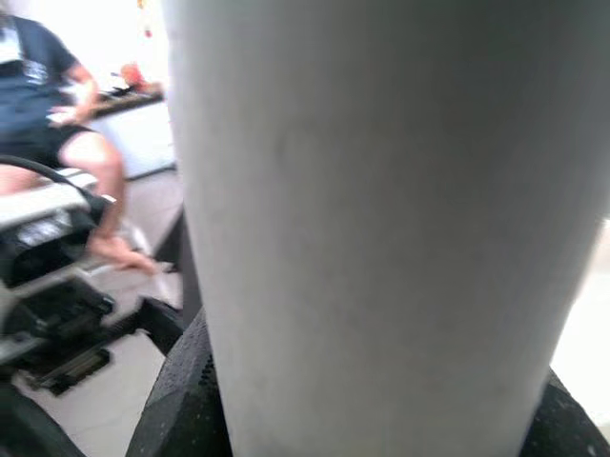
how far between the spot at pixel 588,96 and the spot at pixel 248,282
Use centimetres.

4.5 centimetres or so.

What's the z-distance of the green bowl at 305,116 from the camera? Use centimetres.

I can't see the green bowl here.

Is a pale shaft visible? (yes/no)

yes

